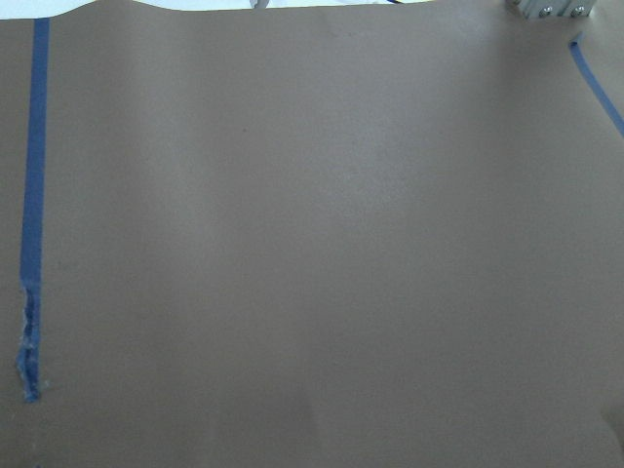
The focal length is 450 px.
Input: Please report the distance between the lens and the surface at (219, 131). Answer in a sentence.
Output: The camera sees the surface at (219, 131) at a depth of 28.6 cm.
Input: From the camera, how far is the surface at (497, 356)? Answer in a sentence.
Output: The surface at (497, 356) sits 24.1 cm from the camera.
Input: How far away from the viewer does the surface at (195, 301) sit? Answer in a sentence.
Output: The distance from the camera to the surface at (195, 301) is 23.3 cm.
